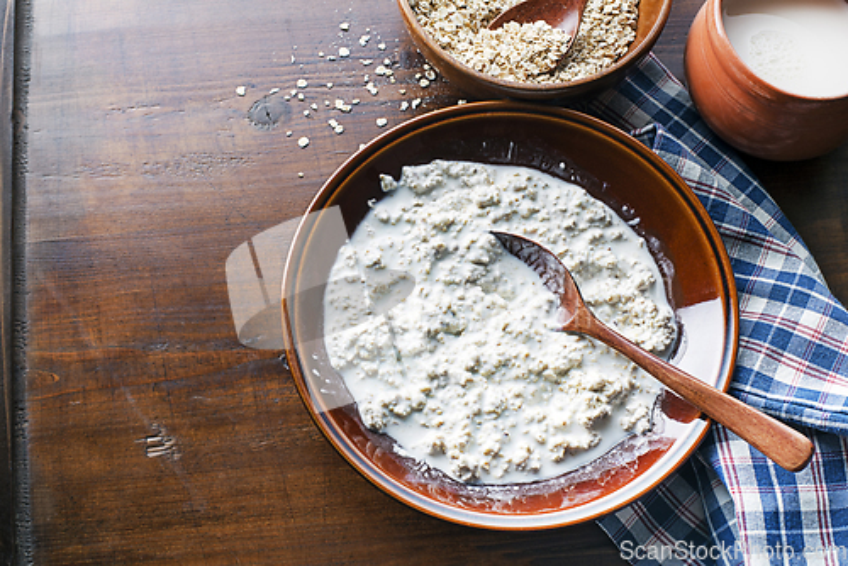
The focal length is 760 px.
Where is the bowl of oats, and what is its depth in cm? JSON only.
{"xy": [490, 324], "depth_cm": 37.3}
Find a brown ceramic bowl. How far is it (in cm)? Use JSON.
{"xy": [606, 183], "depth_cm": 39.0}
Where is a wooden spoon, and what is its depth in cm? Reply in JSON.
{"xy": [669, 375], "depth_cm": 35.0}
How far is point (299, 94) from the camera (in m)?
0.403
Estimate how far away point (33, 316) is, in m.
0.398
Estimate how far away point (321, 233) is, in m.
0.368
